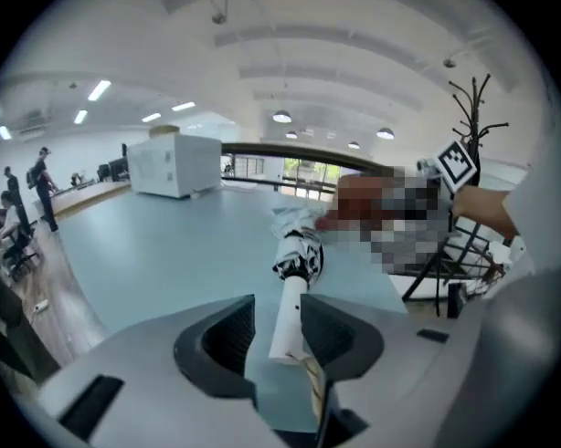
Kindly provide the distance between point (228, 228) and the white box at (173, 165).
37.4 cm
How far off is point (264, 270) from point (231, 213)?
27.5 cm
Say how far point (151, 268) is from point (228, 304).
21.4 cm
